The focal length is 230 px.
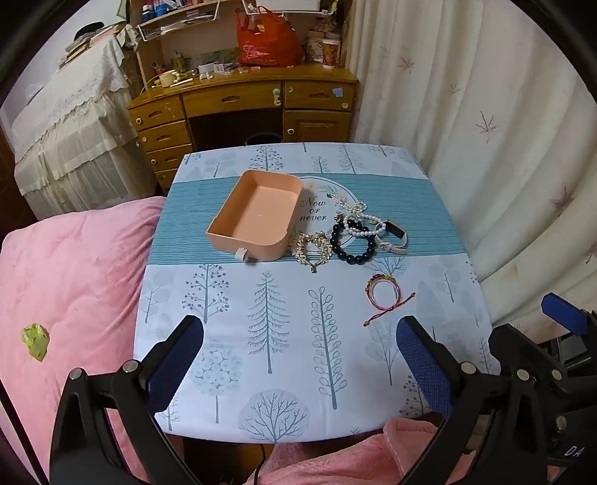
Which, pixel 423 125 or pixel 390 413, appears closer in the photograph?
pixel 390 413

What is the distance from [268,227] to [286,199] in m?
0.081

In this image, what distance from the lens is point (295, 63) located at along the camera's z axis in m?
0.900

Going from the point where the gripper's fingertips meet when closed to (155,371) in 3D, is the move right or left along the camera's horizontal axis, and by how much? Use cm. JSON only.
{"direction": "left", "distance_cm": 5.2}

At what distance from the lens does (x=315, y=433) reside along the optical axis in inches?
9.70

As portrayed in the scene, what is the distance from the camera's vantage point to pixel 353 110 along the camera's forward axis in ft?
3.112

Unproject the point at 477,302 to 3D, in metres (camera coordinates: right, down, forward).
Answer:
(0.356, 0.097, 0.344)

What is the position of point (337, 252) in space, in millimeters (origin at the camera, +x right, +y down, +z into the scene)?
(70, 0, 394)

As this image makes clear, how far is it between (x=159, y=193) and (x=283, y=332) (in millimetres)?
1474

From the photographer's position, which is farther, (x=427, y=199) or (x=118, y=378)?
(x=427, y=199)

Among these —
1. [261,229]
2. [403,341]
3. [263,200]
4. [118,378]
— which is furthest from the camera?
[263,200]

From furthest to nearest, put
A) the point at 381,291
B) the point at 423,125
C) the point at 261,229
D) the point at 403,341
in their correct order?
the point at 423,125
the point at 261,229
the point at 381,291
the point at 403,341

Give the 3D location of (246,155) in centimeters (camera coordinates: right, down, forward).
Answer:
(-13.0, -25.1, 54.8)

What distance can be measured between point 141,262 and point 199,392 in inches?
17.54

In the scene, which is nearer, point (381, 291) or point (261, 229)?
point (381, 291)

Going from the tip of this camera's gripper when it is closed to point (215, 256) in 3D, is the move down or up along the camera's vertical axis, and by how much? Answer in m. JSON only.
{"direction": "up", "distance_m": 0.029}

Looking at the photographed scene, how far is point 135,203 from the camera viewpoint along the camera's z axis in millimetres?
637

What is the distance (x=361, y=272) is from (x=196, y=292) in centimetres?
28.2

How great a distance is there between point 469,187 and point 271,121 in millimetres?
1104

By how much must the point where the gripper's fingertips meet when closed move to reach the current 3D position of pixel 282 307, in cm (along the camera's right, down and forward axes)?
(-2.2, 4.9, 21.7)

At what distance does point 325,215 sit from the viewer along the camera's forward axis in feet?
1.455

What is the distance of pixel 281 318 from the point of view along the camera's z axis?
338mm

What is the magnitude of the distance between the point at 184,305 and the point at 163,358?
0.305m

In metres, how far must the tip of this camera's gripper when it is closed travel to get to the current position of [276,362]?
0.213

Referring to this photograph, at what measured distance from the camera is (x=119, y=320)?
0.444 m

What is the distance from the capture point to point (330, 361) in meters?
0.304

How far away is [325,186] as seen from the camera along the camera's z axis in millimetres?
488
